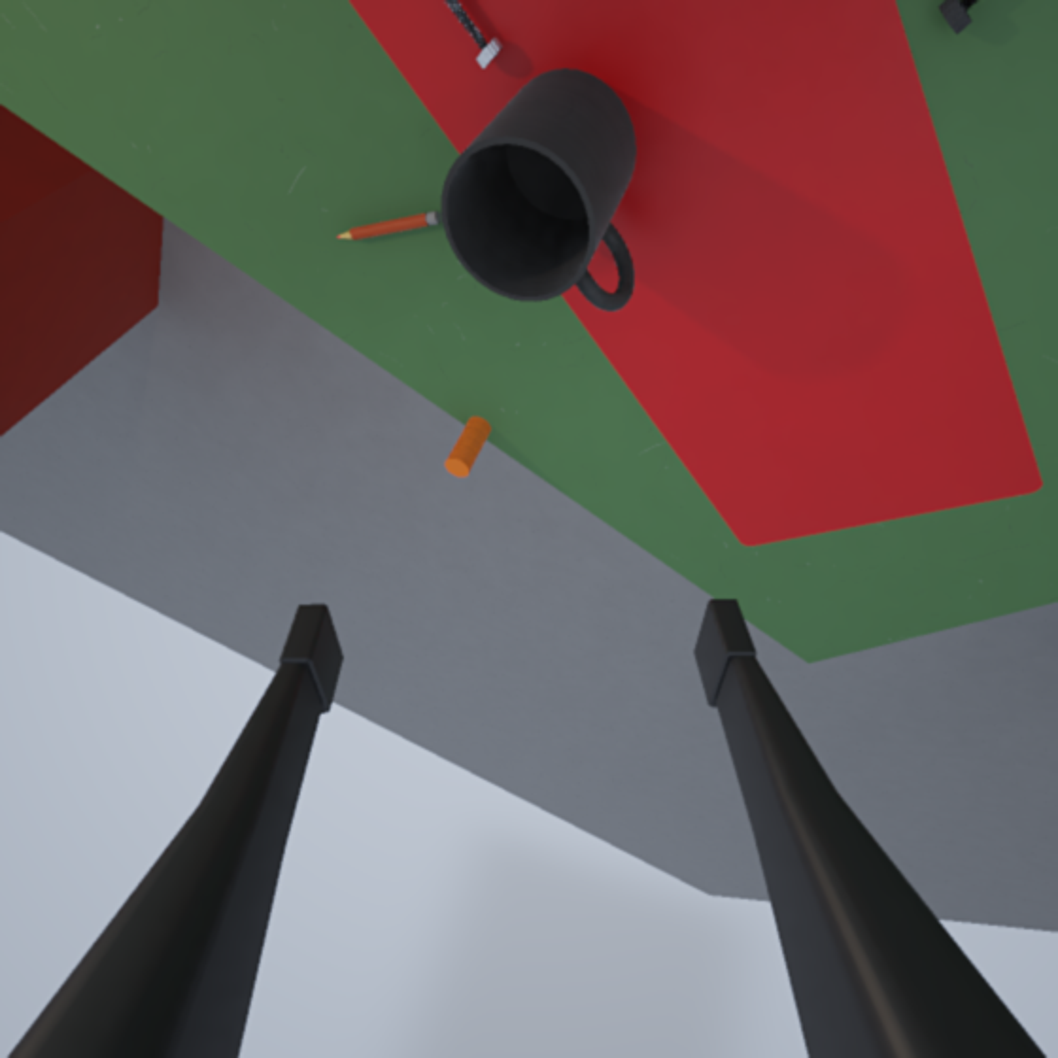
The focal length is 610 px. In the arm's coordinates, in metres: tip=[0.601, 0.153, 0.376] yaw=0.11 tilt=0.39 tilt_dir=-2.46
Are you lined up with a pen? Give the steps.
Pen: pixel (393, 225)
Spot straight below the gripper: (713, 109)
Error right in the image ≈ -0.196 m
Error up in the image ≈ -0.088 m
Image right, in the arm's axes = (cos(yaw), sin(yaw)) = (cos(0.11), sin(0.11)) = (0.994, 0.110)
Image up, in the arm's axes = (-sin(yaw), cos(yaw)) = (-0.110, 0.994)
Move = error right × image right + error up × image up = -0.196 × (0.994, 0.110) + (-0.088) × (-0.110, 0.994) = (-0.185, -0.109) m
New position = tip + move = (0.601, 0.153) + (-0.185, -0.109) = (0.416, 0.044) m
Length of the move = √((-0.185)² + (-0.109)²) = 0.215 m
Lined up (within 0.02 m)? 0.215 ≥ 0.02, so no
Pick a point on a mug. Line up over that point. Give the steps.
Mug: pixel (533, 201)
Spot straight below the gripper: (713, 109)
Error right in the image ≈ -0.096 m
Error up in the image ≈ -0.059 m
Image right, in the arm's axes = (cos(yaw), sin(yaw)) = (cos(0.11), sin(0.11)) = (0.994, 0.110)
Image up, in the arm's axes = (-sin(yaw), cos(yaw)) = (-0.110, 0.994)
Move = error right × image right + error up × image up = -0.096 × (0.994, 0.110) + (-0.059) × (-0.110, 0.994) = (-0.089, -0.069) m
New position = tip + move = (0.601, 0.153) + (-0.089, -0.069) = (0.512, 0.084) m
Length of the move = √((-0.089)² + (-0.069)²) = 0.113 m
Already lined up (within 0.02 m)? 0.113 ≥ 0.02, so no
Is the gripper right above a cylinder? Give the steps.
Cylinder: pixel (467, 446)
Spot straight below the gripper: (713, 109)
Error right in the image ≈ -0.143 m
Error up in the image ≈ -0.257 m
Image right, in the arm's axes = (cos(yaw), sin(yaw)) = (cos(0.11), sin(0.11)) = (0.994, 0.110)
Image up, in the arm's axes = (-sin(yaw), cos(yaw)) = (-0.110, 0.994)
Move = error right × image right + error up × image up = -0.143 × (0.994, 0.110) + (-0.257) × (-0.110, 0.994) = (-0.114, -0.271) m
New position = tip + move = (0.601, 0.153) + (-0.114, -0.271) = (0.487, -0.118) m
Length of the move = √((-0.114)² + (-0.271)²) = 0.294 m
Lined up (within 0.02 m)? 0.294 ≥ 0.02, so no
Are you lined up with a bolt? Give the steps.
Bolt: pixel (477, 34)
Spot straight below the gripper: (713, 109)
Error right in the image ≈ -0.126 m
Error up in the image ≈ 0.024 m
Image right, in the arm's axes = (cos(yaw), sin(yaw)) = (cos(0.11), sin(0.11)) = (0.994, 0.110)
Image up, in the arm's axes = (-sin(yaw), cos(yaw)) = (-0.110, 0.994)
Move = error right × image right + error up × image up = -0.126 × (0.994, 0.110) + 0.024 × (-0.110, 0.994) = (-0.128, 0.010) m
New position = tip + move = (0.601, 0.153) + (-0.128, 0.010) = (0.473, 0.163) m
Length of the move = √((-0.128)² + 0.010²) = 0.128 m
Lined up (within 0.02 m)? 0.128 ≥ 0.02, so no
